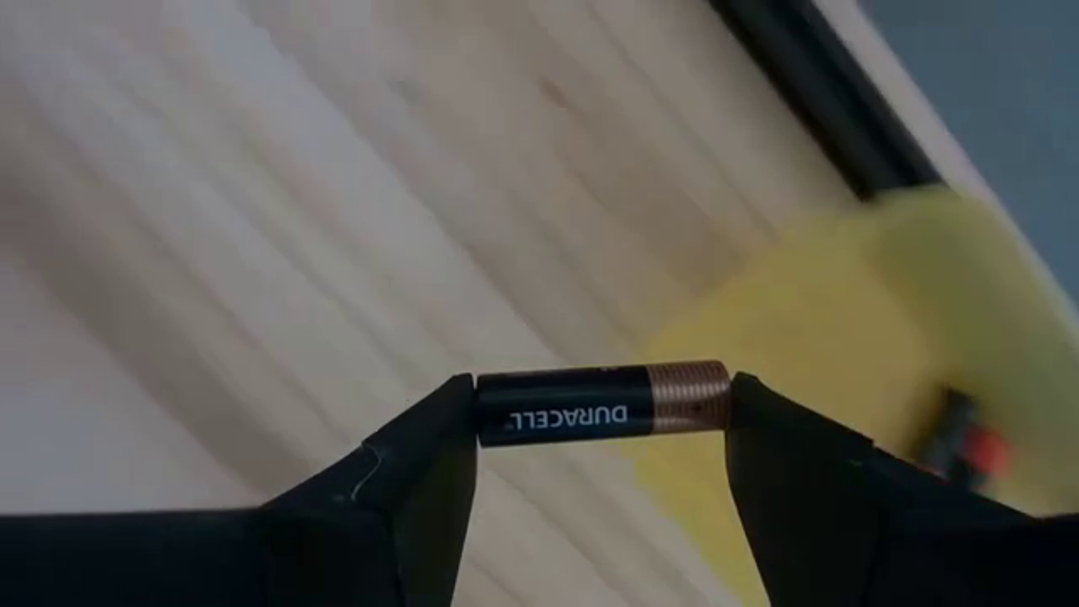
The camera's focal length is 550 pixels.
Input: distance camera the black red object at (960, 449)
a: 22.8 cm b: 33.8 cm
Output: a: 22.8 cm
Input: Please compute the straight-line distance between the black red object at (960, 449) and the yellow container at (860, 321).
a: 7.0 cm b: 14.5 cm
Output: a: 7.0 cm
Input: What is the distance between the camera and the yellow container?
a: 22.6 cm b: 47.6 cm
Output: a: 22.6 cm
